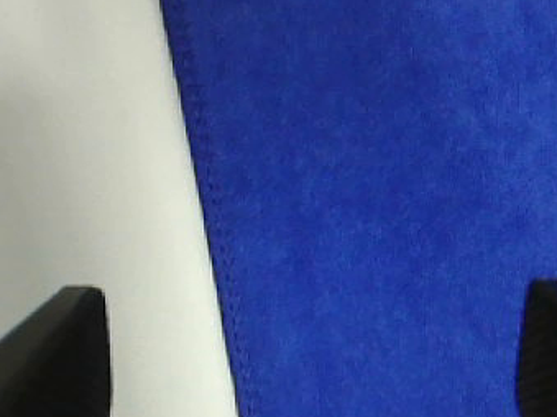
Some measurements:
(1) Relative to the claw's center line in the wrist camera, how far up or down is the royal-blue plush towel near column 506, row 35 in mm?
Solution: up 17 mm
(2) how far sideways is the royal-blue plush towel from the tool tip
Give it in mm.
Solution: right 56 mm
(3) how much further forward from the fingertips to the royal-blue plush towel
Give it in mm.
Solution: 120 mm
